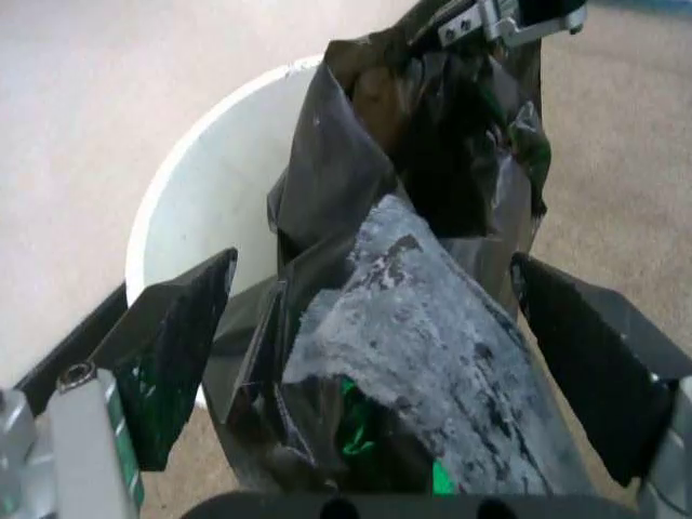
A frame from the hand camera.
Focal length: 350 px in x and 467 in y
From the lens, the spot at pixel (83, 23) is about 16 inches away.
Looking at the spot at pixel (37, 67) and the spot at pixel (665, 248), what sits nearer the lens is the spot at pixel (37, 67).
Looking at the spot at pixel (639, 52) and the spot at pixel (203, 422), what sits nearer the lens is the spot at pixel (203, 422).
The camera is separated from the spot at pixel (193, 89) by 21 inches.
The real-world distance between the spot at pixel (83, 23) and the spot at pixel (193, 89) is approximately 6 inches.
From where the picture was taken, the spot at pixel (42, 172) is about 17 inches away.
